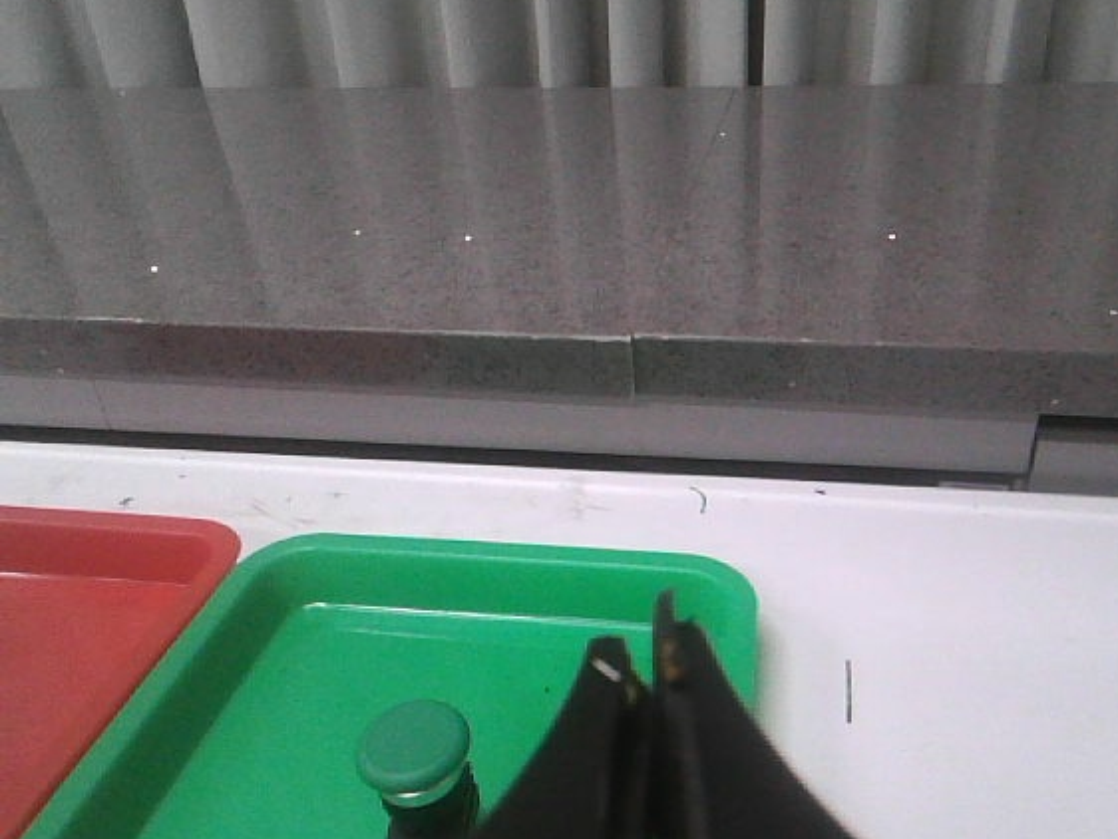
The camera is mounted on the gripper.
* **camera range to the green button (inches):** 12.7
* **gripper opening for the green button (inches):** 1.4
